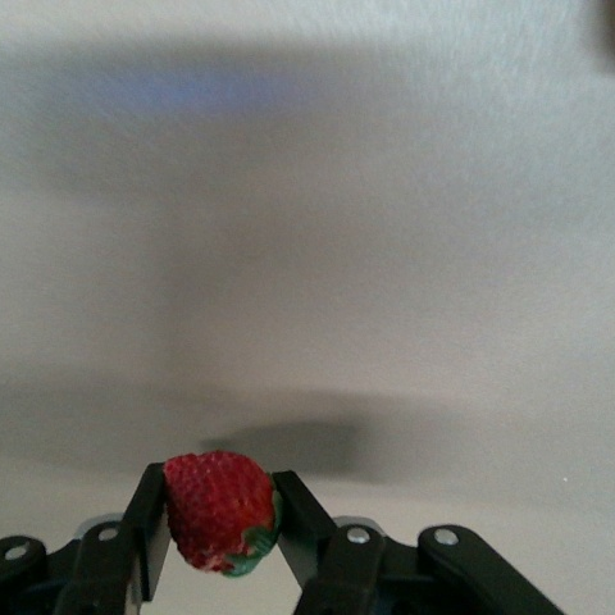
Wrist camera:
(1) Could you tell me the width of the strawberry at (223, 502)?
Solution: 3.1 centimetres
